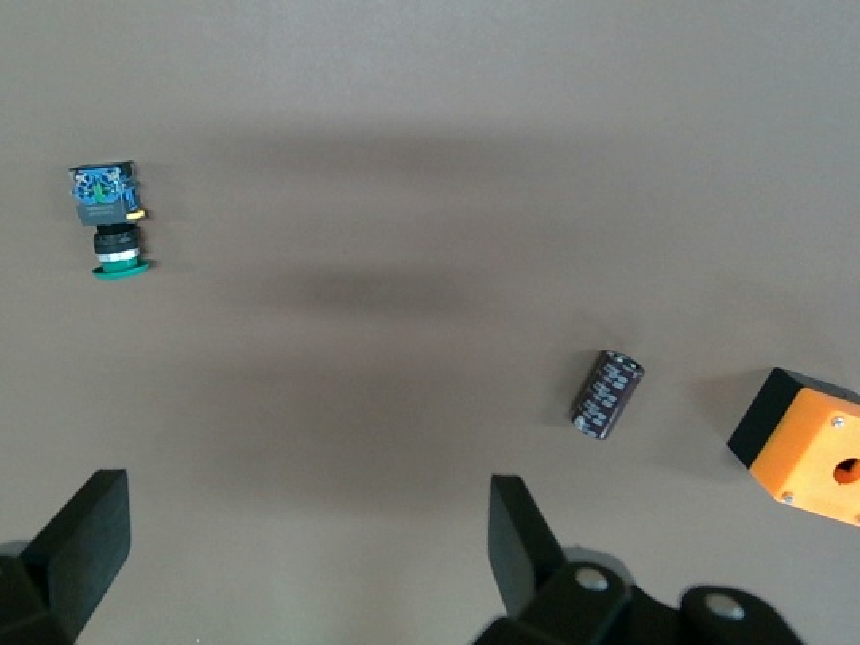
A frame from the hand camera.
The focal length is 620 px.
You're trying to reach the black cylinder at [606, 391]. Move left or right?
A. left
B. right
B. right
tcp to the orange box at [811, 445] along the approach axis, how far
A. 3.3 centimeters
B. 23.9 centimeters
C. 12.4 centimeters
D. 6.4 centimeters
B. 23.9 centimeters
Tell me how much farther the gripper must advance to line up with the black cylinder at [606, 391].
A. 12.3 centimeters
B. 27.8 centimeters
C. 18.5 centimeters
B. 27.8 centimeters
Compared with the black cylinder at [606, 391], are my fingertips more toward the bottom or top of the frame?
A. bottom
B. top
A. bottom
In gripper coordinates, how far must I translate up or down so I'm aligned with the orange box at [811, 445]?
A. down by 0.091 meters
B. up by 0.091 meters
A. down by 0.091 meters
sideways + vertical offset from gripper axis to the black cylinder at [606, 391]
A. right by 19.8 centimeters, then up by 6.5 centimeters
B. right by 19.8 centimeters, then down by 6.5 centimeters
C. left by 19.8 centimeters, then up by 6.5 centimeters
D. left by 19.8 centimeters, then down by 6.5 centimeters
B. right by 19.8 centimeters, then down by 6.5 centimeters
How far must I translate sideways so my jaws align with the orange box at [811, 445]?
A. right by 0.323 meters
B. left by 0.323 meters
A. right by 0.323 meters
